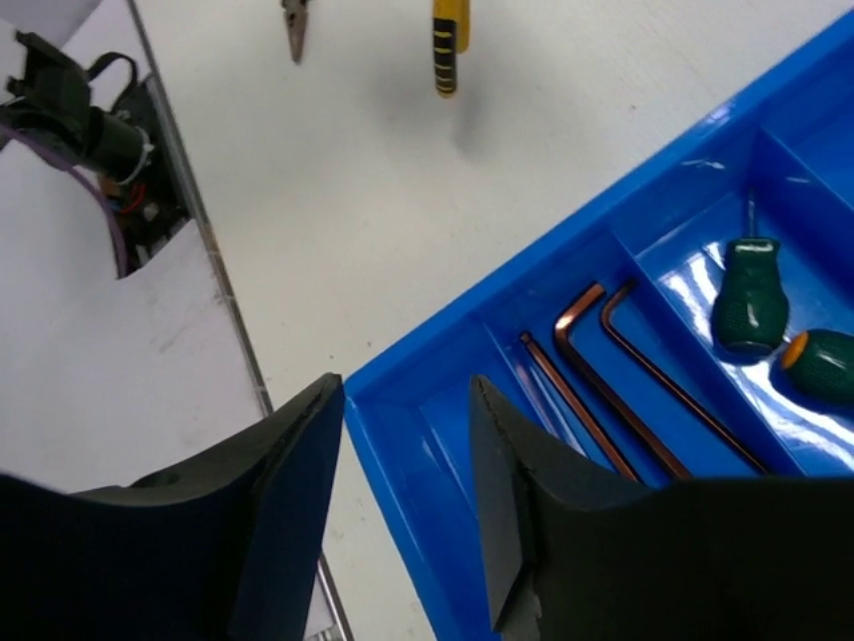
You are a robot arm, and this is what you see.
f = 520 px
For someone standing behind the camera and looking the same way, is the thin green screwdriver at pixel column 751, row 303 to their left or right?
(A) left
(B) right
(B)
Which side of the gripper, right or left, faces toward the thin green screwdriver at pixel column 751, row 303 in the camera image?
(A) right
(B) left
(A)
